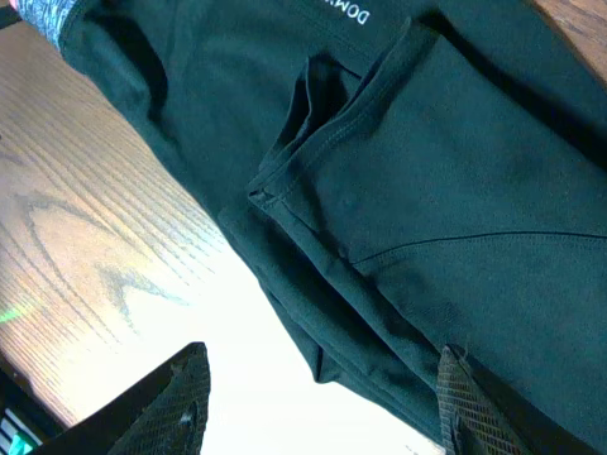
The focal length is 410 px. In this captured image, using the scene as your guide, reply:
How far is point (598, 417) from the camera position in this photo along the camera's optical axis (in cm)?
18.5

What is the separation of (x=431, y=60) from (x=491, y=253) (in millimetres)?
102

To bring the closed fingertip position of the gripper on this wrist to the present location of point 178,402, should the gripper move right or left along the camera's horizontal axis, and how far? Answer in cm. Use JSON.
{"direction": "left", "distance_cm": 2.8}

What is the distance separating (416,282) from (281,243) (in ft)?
0.274

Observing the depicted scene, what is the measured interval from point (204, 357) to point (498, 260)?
0.158 meters

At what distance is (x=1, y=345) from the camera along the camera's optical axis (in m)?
0.404

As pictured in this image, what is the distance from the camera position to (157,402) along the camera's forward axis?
69mm

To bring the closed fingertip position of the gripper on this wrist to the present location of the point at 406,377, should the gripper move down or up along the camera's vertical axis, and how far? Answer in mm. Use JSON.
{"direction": "down", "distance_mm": 49}

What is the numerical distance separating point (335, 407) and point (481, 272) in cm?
13.5

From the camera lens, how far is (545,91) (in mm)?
189

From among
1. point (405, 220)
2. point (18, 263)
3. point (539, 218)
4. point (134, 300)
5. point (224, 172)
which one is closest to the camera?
point (539, 218)

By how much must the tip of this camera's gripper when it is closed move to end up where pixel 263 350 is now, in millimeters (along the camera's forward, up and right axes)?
(189, -50, -32)

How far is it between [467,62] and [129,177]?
0.238m

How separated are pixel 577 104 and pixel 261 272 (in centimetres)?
19.1

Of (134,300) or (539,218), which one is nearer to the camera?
(539,218)

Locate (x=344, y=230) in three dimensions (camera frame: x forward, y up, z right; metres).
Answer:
(0.233, -0.002, 0.024)

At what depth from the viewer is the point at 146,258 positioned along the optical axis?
1.025 feet

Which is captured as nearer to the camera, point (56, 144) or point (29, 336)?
point (56, 144)

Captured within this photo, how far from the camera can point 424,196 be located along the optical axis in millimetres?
211

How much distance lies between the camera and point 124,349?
33.8cm

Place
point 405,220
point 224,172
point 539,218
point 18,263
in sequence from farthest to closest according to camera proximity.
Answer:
point 18,263 > point 224,172 > point 405,220 > point 539,218

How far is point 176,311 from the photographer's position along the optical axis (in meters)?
0.309

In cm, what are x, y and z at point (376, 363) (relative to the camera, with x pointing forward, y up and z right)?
(22.7, -7.6, 4.1)

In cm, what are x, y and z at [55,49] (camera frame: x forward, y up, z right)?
(31.4, 13.3, -18.6)

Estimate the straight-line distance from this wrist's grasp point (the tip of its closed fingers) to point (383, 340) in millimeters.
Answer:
138

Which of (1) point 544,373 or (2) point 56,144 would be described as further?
(2) point 56,144

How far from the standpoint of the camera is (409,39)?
0.663 ft
